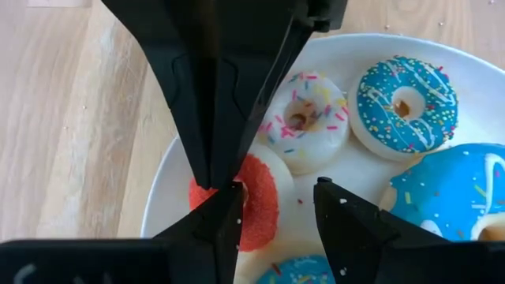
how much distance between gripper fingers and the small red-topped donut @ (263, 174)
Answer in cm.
roughly 1.3cm

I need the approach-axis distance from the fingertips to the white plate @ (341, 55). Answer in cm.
roughly 3.1cm

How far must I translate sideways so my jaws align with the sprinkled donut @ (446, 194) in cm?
right: 5.7cm

